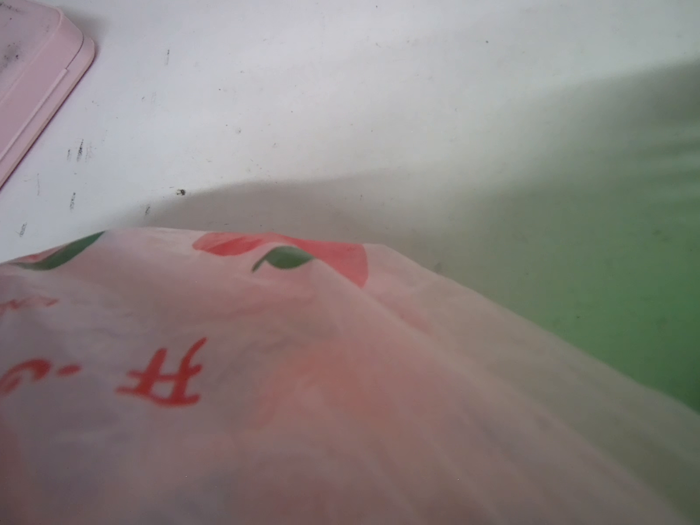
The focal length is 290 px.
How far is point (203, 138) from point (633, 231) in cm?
23.1

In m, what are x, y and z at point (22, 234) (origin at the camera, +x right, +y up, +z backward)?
(-0.219, 0.018, -0.201)

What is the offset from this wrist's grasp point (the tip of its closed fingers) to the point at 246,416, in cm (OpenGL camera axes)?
(-2.6, 1.4, 2.2)

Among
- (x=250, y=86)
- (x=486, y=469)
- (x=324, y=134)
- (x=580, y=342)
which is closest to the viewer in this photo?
(x=486, y=469)

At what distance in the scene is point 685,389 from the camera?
0.353 ft

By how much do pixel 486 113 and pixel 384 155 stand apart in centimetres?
5.6

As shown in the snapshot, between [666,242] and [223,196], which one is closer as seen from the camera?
[666,242]

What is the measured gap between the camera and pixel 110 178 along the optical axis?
19.7 centimetres

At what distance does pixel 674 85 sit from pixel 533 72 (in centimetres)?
6.0

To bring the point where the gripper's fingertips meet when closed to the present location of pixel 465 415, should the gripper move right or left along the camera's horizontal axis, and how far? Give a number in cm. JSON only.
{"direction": "right", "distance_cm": 2.7}

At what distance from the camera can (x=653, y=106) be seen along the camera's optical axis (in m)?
0.133

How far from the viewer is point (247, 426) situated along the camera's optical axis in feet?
0.235

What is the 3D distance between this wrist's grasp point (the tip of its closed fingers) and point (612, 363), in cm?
10.4

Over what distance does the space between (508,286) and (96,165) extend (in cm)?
26.3

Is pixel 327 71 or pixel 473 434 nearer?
pixel 473 434

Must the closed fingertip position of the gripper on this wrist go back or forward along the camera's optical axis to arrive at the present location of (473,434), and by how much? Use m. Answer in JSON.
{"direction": "back", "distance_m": 0.026}

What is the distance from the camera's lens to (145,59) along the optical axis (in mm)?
221

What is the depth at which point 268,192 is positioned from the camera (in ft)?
0.542

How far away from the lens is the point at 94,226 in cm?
18.9

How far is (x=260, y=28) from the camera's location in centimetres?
20.2

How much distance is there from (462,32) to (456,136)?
0.065 metres

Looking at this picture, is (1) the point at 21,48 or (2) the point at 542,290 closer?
(2) the point at 542,290

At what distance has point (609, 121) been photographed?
135 millimetres

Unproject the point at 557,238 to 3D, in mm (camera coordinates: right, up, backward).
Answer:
(92, 10, -128)

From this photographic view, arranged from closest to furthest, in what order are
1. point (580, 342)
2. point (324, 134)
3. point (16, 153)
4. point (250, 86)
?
point (580, 342)
point (324, 134)
point (250, 86)
point (16, 153)

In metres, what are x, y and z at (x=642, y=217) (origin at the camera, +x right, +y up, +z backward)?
(0.125, 0.018, -0.123)

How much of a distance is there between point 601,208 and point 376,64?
0.449 ft
